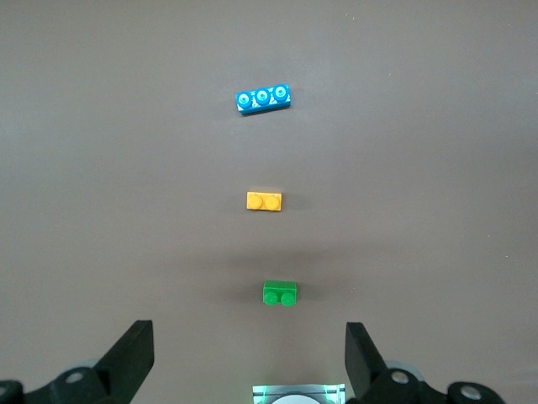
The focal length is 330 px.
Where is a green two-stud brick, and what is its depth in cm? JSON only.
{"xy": [277, 290], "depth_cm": 61.8}
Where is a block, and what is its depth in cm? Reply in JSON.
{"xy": [275, 97], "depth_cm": 56.7}
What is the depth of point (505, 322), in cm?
64.9
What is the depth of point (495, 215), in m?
0.619
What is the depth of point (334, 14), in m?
0.577
